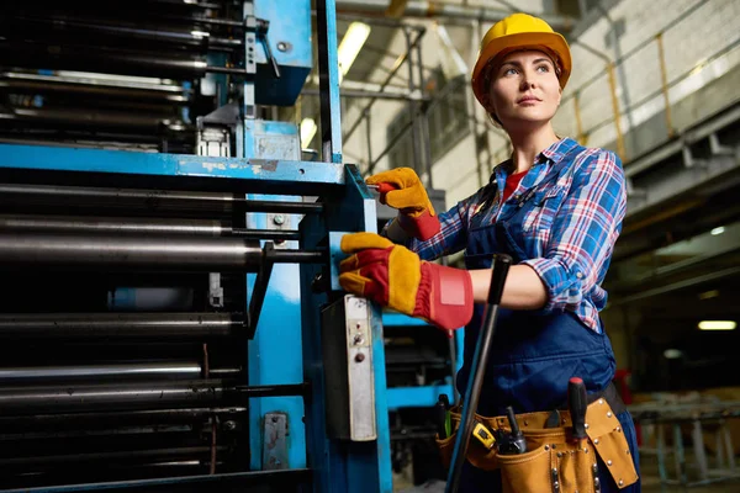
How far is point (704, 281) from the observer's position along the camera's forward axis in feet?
29.9

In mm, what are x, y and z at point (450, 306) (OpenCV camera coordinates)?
(145, 107, 1143)

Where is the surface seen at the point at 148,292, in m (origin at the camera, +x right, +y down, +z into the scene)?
(-0.75, 0.16, 2.16)

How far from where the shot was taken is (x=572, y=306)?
1.38 meters

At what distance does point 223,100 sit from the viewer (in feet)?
8.36

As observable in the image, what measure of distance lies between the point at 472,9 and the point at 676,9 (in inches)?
108

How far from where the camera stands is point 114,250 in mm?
1188

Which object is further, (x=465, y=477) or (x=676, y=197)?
(x=676, y=197)

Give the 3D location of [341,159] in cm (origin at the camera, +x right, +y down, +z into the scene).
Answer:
(-6, -19, 142)

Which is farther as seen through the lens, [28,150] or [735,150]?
[735,150]

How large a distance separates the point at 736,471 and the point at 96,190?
236 inches

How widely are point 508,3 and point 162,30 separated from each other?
7.90 metres

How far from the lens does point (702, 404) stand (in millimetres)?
5719

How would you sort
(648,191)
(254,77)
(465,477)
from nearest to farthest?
(465,477) < (254,77) < (648,191)

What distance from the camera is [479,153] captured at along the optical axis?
9266mm

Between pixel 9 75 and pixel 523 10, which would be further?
pixel 523 10

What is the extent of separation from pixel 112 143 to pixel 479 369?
2.20m

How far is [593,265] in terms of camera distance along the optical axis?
4.32 feet

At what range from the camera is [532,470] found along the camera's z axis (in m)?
1.29

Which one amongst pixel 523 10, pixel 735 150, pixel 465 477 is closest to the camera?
pixel 465 477

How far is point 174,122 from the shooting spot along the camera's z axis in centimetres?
271

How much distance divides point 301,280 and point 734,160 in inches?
194

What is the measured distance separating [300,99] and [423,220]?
1.32 metres
